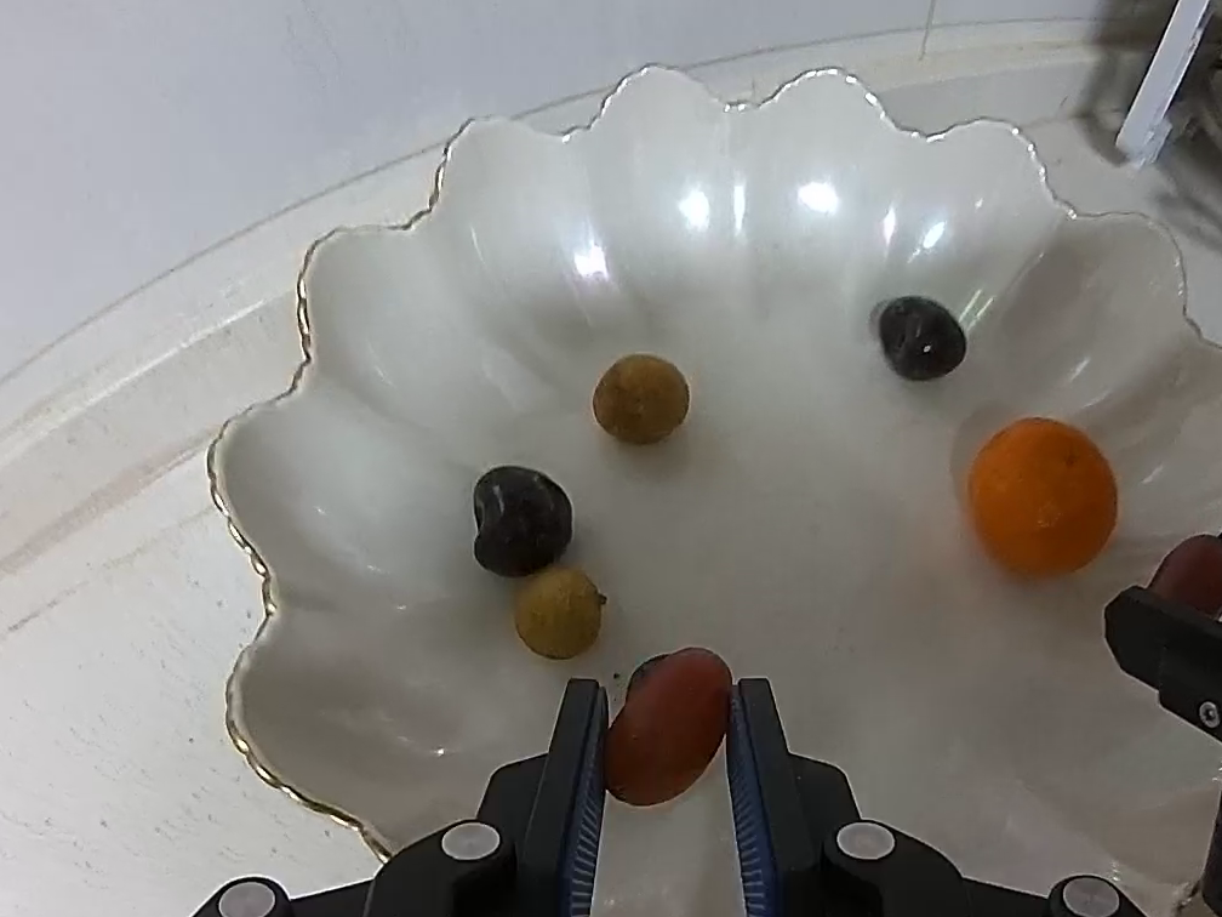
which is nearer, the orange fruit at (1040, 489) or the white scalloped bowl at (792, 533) the orange fruit
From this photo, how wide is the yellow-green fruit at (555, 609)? approximately 0.022m
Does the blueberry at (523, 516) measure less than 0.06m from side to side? yes
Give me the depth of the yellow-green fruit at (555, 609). approximately 0.182m
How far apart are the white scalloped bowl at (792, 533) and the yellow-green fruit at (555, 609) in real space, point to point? approximately 0.074m
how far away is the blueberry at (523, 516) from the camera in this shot approximately 0.190m
